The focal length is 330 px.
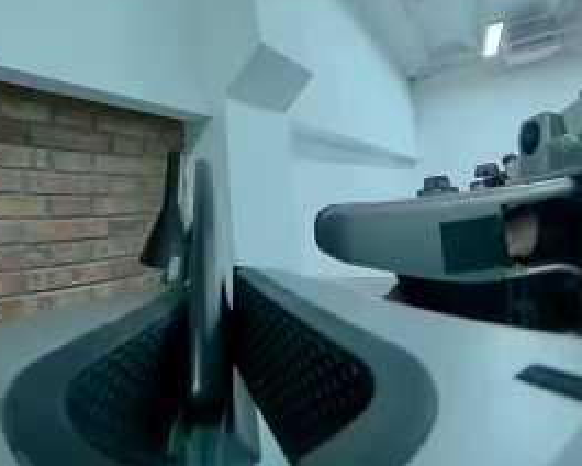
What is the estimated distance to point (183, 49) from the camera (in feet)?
2.774

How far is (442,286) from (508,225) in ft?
0.153

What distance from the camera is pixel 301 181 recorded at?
1.897m

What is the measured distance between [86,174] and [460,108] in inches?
226.42

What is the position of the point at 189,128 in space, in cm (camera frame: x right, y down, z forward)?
(-33.3, -33.8, 103.0)

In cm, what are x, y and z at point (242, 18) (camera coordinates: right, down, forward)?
(-12.9, -65.0, 86.4)

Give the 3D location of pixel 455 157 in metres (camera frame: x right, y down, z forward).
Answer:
(2.689, -1.070, 5.229)

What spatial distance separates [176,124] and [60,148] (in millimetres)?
427

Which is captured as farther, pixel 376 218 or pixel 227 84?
pixel 227 84

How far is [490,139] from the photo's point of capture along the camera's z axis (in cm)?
497.7

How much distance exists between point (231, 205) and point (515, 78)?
5.727 meters

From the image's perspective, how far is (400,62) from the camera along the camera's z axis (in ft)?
15.498

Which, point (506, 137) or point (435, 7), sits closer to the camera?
point (435, 7)

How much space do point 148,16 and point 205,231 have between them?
90.5 cm

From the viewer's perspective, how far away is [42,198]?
2.103 feet

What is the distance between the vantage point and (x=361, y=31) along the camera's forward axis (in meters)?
2.901

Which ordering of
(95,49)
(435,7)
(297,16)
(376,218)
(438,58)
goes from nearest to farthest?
1. (376,218)
2. (95,49)
3. (297,16)
4. (435,7)
5. (438,58)

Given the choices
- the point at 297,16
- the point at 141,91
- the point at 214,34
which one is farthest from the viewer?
the point at 297,16

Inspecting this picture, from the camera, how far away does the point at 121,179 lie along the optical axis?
83.6cm

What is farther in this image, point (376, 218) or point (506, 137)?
point (506, 137)

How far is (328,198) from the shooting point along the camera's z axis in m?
2.232

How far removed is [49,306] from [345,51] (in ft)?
8.178

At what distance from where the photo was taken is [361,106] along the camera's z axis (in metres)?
2.462
